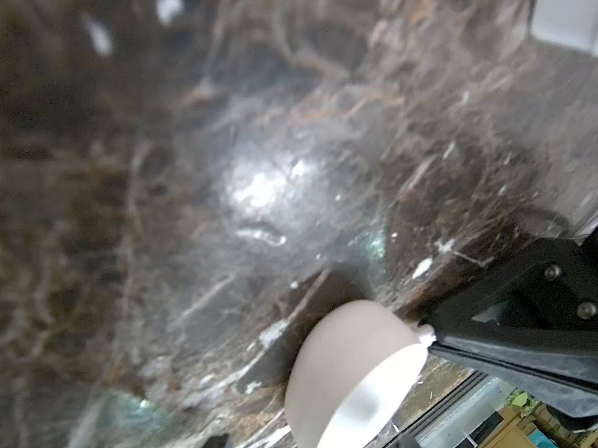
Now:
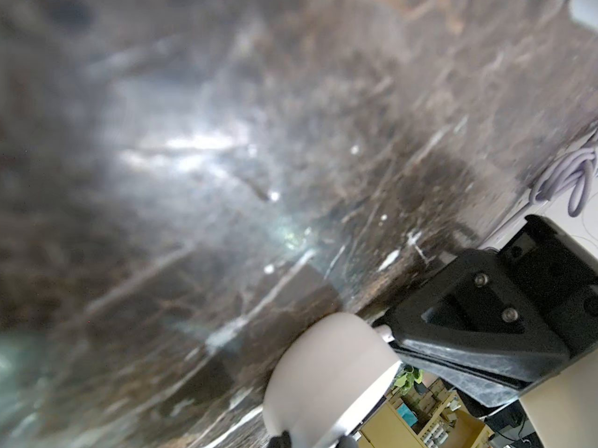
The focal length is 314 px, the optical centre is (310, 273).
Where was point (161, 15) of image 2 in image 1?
[195, 177]
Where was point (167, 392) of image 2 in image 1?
[239, 373]
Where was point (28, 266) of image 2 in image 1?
[154, 294]
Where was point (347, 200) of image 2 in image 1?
[346, 230]
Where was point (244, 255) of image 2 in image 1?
[271, 278]
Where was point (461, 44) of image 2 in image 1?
[409, 107]
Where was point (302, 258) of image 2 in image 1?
[320, 275]
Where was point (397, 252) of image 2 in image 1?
[429, 260]
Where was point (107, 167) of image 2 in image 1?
[181, 244]
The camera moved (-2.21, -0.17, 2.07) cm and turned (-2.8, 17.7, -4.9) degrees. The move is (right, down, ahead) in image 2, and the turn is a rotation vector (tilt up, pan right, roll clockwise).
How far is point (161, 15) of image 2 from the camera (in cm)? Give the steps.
In image 1: (195, 177)
Lens distortion: small, but non-square pixels can throw off triangulation
Depth by eye: about 2.4 cm
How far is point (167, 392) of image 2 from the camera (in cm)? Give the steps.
In image 1: (239, 373)
Lens distortion: small, but non-square pixels can throw off triangulation
Depth by eye: about 6.3 cm
